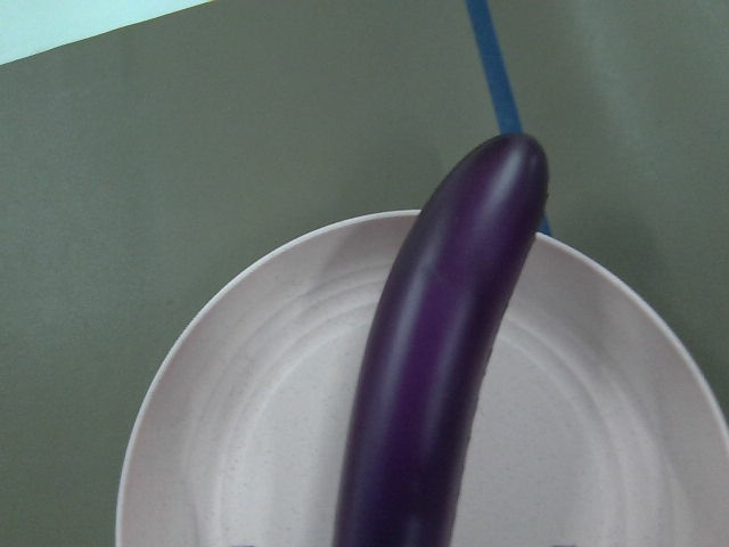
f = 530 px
distance from camera to the spot at pixel <160, 255>? No need to be exact. Reply in plain English. Relative to the camera, the spot at pixel <160, 255> sits at a depth of 249 mm.
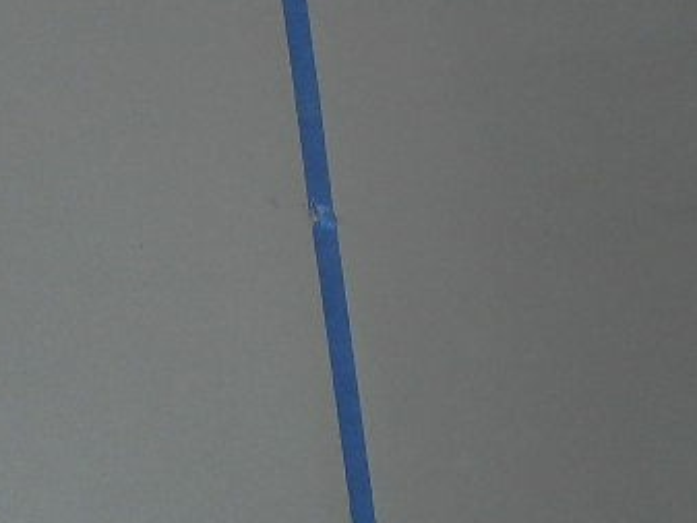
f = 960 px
distance from camera to the spot at pixel <466, 98>? No need to be exact. Reply in plain English. Relative to the camera, the spot at pixel <466, 98> sits at a depth of 389 mm.
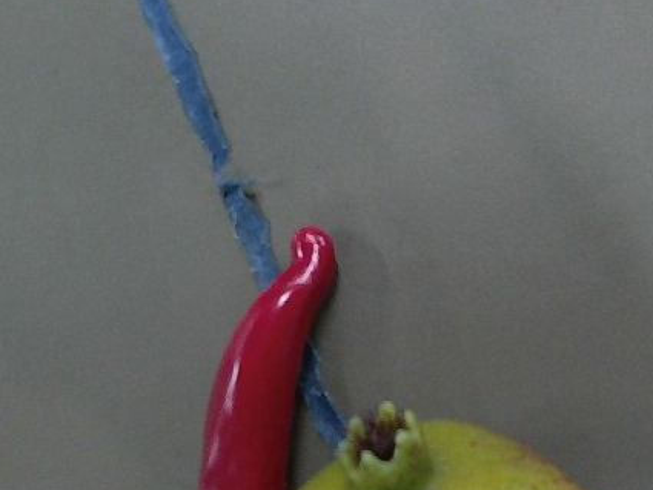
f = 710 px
distance from camera to the spot at pixel <556, 175>? No need to be exact. Reply in plain English. Relative to the camera, the spot at pixel <556, 175> sits at a depth of 183 mm.
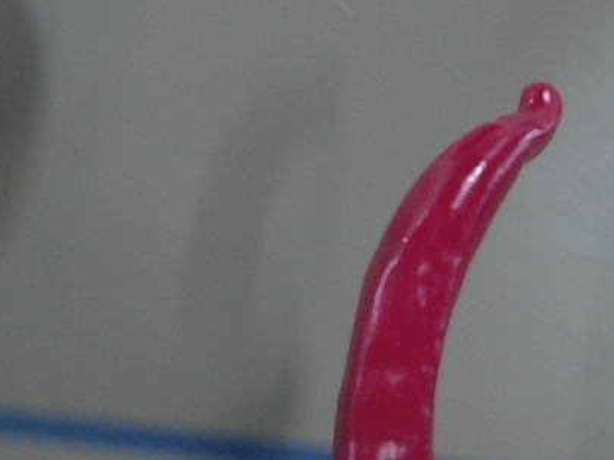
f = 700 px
distance from camera to the spot at pixel <424, 311>? No need to be exact. Reply in plain English. Relative to the camera, the spot at pixel <424, 311> sits at a depth of 137 mm.
